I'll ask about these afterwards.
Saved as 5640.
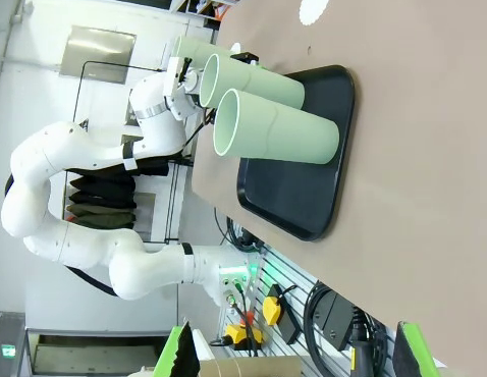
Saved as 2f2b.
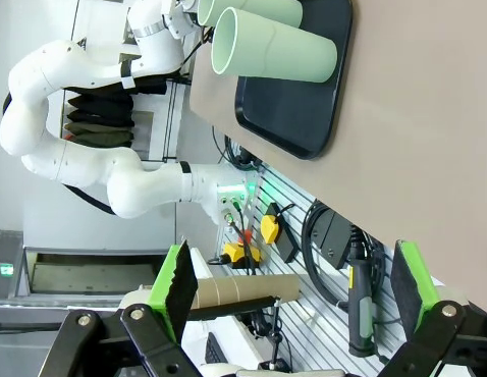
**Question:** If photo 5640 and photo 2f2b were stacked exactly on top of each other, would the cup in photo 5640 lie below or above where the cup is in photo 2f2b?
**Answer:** Below

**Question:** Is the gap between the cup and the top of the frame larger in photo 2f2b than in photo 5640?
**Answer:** No

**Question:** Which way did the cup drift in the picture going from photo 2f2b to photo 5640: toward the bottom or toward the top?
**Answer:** Toward the bottom

